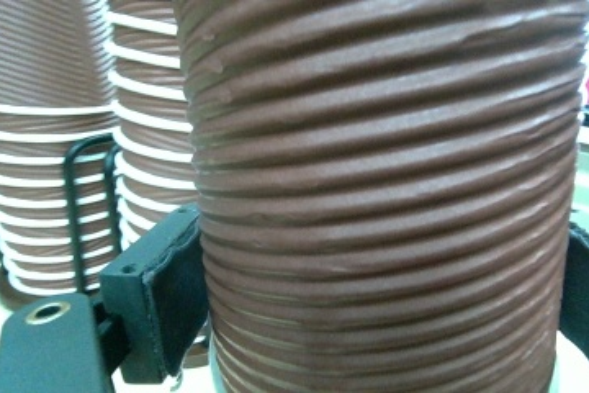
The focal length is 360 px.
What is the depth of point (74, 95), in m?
0.209
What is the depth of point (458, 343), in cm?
5.7
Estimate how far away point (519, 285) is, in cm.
5.9
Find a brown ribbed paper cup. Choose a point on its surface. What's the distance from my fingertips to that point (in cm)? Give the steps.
Where the fingertips would meet: at (370, 216), depth ~ 11.2 cm
Brown ribbed paper cup: at (382, 187), depth ~ 5.0 cm
Forward = object depth - fingertip depth = 5.0 - 11.2 = -6.2 cm
Right of the fingertips ~ -0.3 cm
Down from the fingertips ~ -0.8 cm
Total distance = sqrt(forward**2 + right**2 + down**2) = sqrt((-6.2)**2 + (-0.3)**2 + (-0.8)**2) = 6.3 cm
